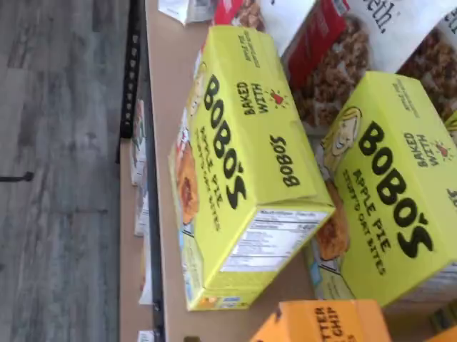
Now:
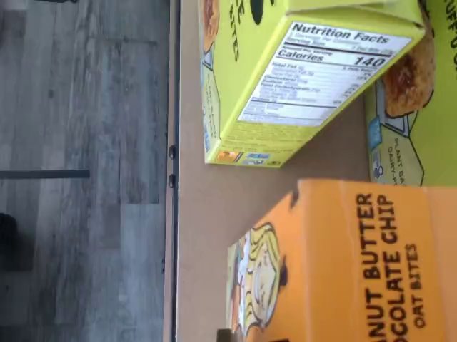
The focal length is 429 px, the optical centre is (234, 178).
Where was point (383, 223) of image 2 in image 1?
[333, 324]
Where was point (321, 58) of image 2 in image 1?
[277, 226]
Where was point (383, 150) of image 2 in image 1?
[324, 286]
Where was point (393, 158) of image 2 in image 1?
[332, 292]
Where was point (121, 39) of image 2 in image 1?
[72, 210]
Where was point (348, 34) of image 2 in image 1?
[291, 213]
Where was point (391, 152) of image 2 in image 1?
[330, 287]
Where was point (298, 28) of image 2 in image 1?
[262, 212]
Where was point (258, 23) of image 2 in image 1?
[234, 208]
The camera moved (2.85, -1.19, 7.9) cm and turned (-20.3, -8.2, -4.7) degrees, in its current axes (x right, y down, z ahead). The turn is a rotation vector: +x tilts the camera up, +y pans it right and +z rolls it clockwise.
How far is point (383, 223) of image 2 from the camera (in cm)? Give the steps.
Match in image 1: (333, 324)
Lens distortion: small
Without the rotation = (333, 324) rotated by (20.3, 8.2, 4.7) degrees = (387, 179)
Parallax in y = 179 - 223 = -44 px
Pixels from centre = 179 - 178 = 1 px
Depth = (focal length * move down - pixels from centre * move ahead) / parallax = (429 * (-1.19) - 1 * 7.9) / (-44) = (-510.51 - 7.9) / (-44) = -518.41 / (-44) = 11.8 cm
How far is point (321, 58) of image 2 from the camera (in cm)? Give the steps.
Match in image 1: (277, 226)
Lens distortion: small
Without the rotation = (277, 226) rotated by (20.3, 8.2, 4.7) degrees = (345, 77)
Parallax in x = 345 - 321 = 24 px
Pixels from centre = 345 - 234 = 111 px
Depth = (focal length * move right - pixels from centre * move ahead) / parallax = (429 * 2.85 - 111 * 7.9) / 24 = (1222.65 - 876.9) / 24 = 345.75 / 24 = 14.4 cm
